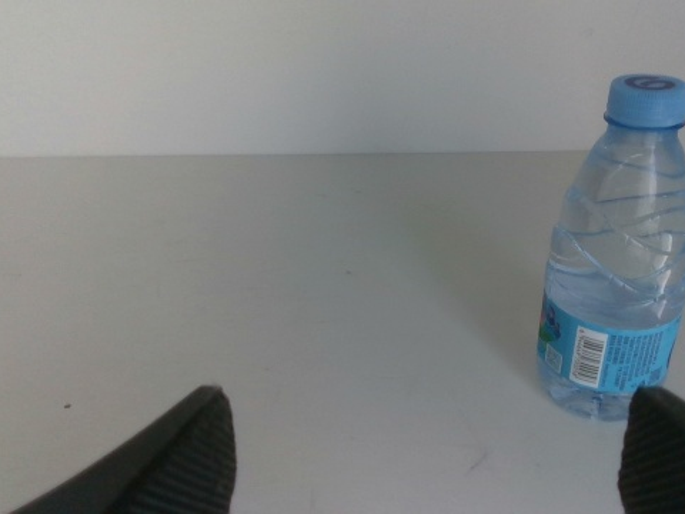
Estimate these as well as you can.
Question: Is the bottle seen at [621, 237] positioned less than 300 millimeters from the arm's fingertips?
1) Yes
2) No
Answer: 1

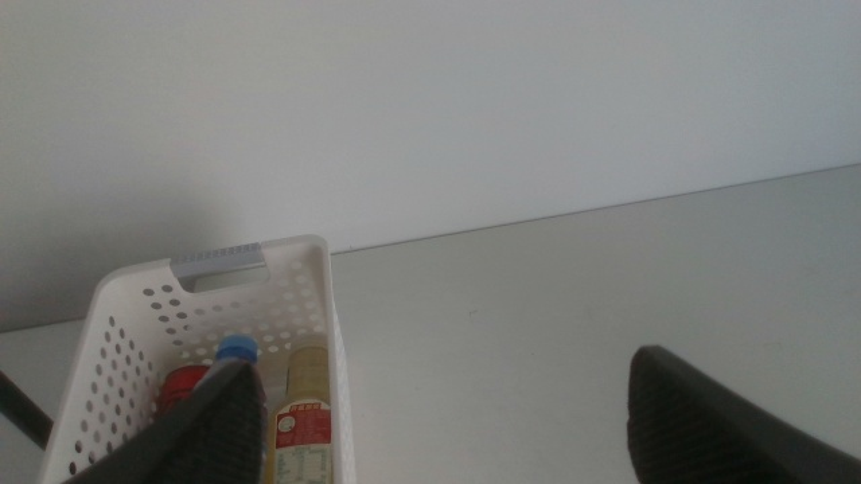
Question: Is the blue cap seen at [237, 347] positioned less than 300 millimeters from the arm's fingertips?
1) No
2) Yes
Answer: 1

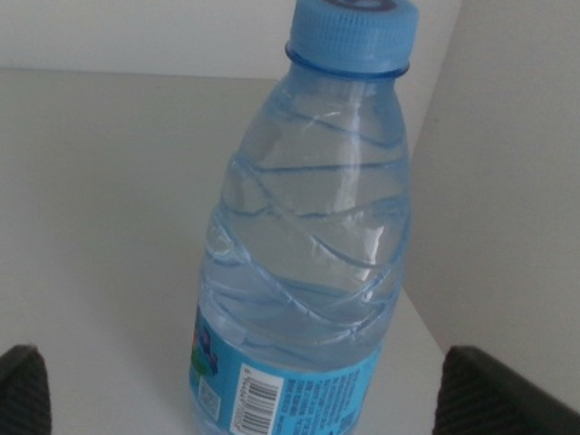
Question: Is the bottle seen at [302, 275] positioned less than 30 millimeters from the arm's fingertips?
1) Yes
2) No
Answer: 2

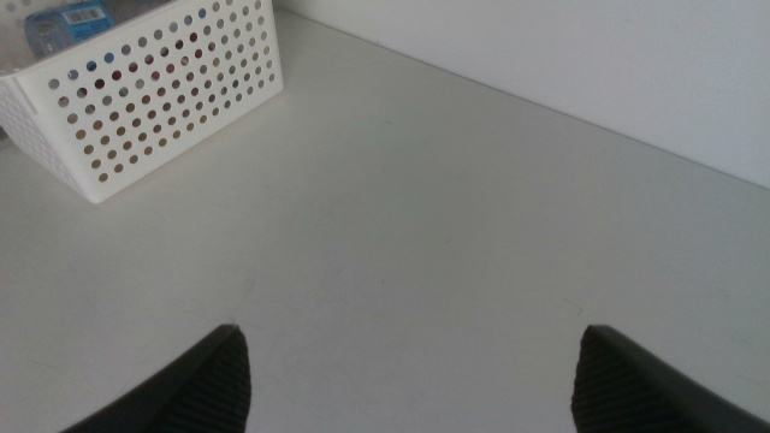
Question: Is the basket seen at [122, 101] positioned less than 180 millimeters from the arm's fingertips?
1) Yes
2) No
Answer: 2

